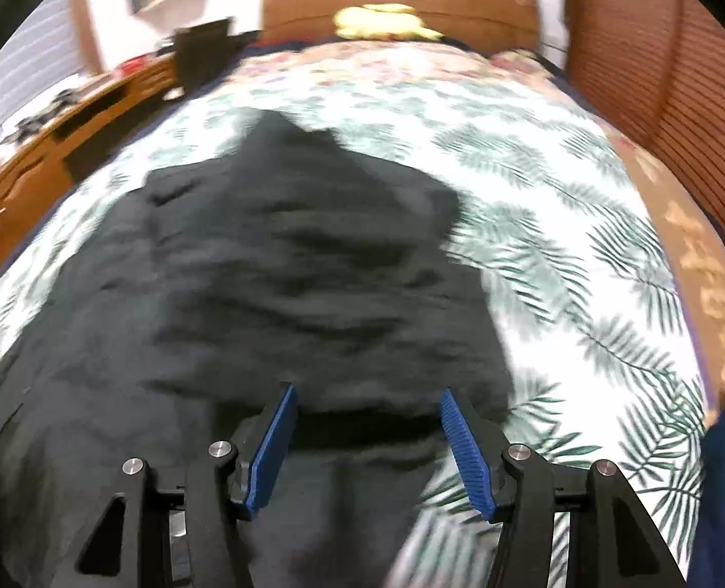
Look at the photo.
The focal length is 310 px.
**Question:** Compute the depth of point (210, 164) in camera coordinates. Reply in plain English.
**Answer:** Close to 41.4 cm.

**Question:** Compute the depth of point (614, 258) in camera coordinates. Reply in plain English.
**Answer:** Close to 24.6 cm.

**Question:** Compute the depth of point (564, 73) in camera coordinates. Reply in plain English.
**Answer:** Close to 85.2 cm.

**Question:** Compute the depth of point (444, 370) in camera coordinates. Reply in plain English.
**Answer:** Close to 18.5 cm.

**Question:** Compute the depth of point (170, 99) in camera coordinates. Reply in plain English.
**Answer:** Close to 117.6 cm.

**Question:** Compute the depth of point (319, 386) in camera coordinates. Reply in plain English.
**Answer:** Close to 17.7 cm.

**Question:** At what distance from the camera does point (157, 284) appear? Reply in plain English.
**Answer:** Somewhere near 27.2 cm.

